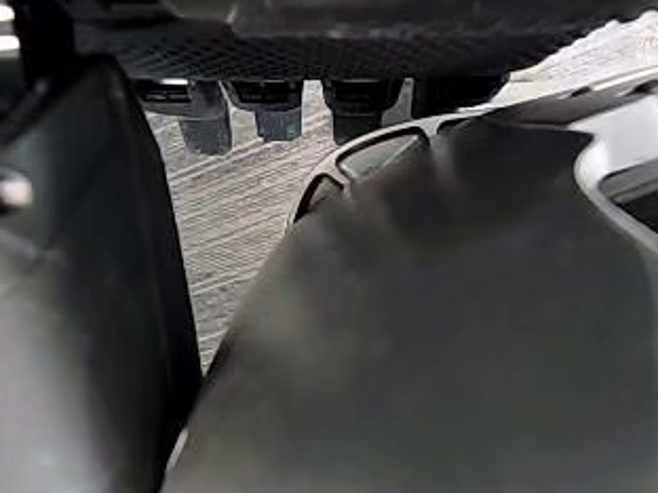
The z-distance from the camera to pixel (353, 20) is six centimetres.
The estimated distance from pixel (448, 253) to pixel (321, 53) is three centimetres.
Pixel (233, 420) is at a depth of seven centimetres.
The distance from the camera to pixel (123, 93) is six centimetres.
